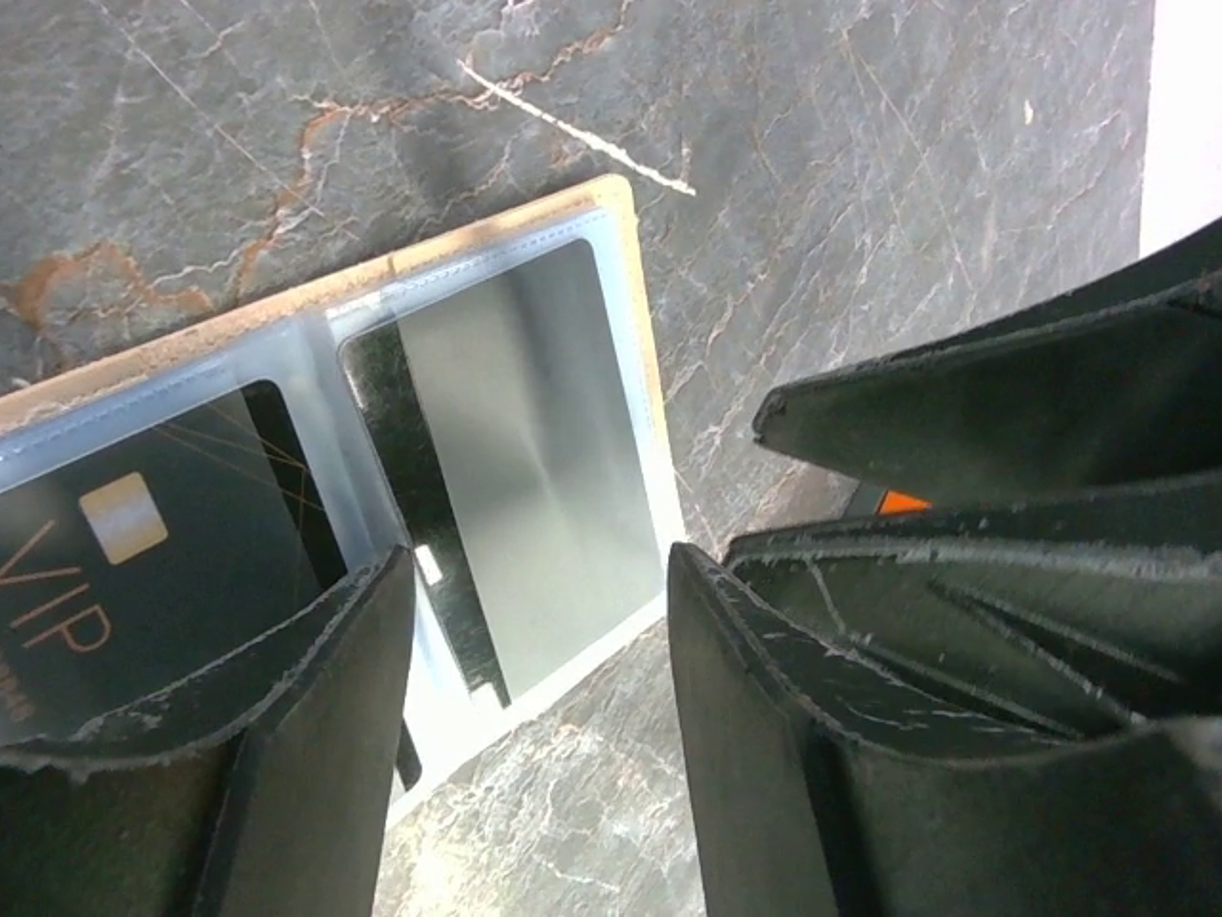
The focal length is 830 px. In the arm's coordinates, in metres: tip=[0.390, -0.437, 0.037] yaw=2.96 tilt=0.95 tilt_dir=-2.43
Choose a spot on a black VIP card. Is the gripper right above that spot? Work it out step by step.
Black VIP card: pixel (77, 591)
Where the gripper would land: (460, 536)
Offset right in the image ≈ -0.069 m
Offset up in the image ≈ 0.006 m (measured parallel to the ground, though from here the point appears below the landing spot)
Image right, in the arm's axes = (cos(yaw), sin(yaw)) = (cos(2.96), sin(2.96)) = (-0.984, 0.181)
Image up, in the arm's axes = (-sin(yaw), cos(yaw)) = (-0.181, -0.984)
Move = offset right * image right + offset up * image up = -0.069 * (-0.984, 0.181) + 0.006 * (-0.181, -0.984) = (0.067, -0.018) m
Goal = tip + move = (0.390, -0.437) + (0.067, -0.018) = (0.457, -0.455) m
Length of the move = sqrt(0.067^2 + (-0.018)^2) = 0.069 m
Lined up (within 0.02 m)? 0.069 >= 0.02, so no
